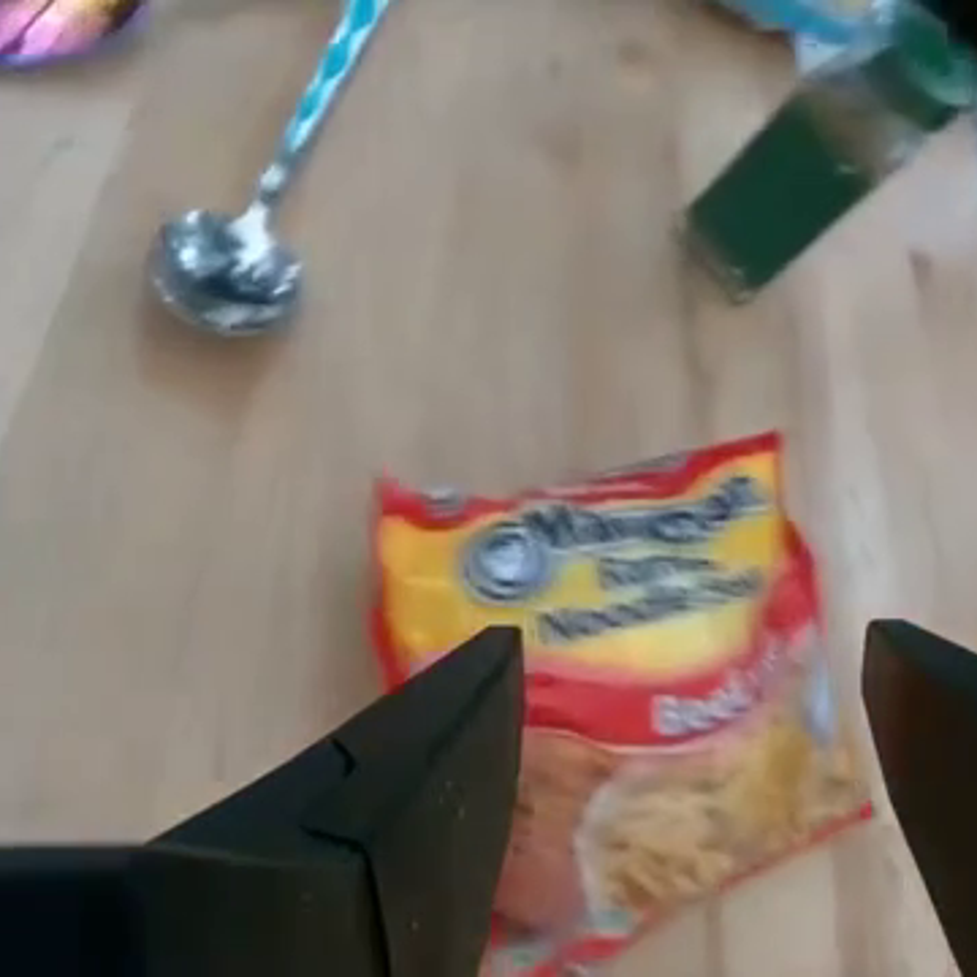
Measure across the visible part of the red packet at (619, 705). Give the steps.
Real span ≈ 10.5 cm
Endpoints: (563, 486), (672, 912)
Apparent span = √((672 - 563)² + (912 - 486)²) = 440 px
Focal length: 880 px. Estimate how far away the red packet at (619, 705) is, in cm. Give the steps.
Depth = focal length × real span / apparent span = 880 × 10.5 / 440 = 21.0 cm
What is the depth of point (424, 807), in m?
0.068
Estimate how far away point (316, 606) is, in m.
0.213
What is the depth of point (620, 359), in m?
0.301
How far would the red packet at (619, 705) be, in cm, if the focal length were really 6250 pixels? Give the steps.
Depth = focal length × real span / apparent span = 6250 × 10.5 / 440 = 149.1 cm
